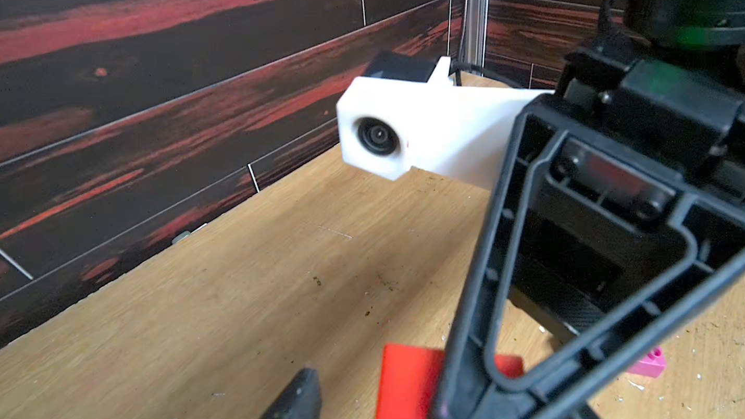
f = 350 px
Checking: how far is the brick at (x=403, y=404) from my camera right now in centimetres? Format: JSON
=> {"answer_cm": 8.3}
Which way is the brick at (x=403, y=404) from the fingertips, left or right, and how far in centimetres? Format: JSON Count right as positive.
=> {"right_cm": -0.4}
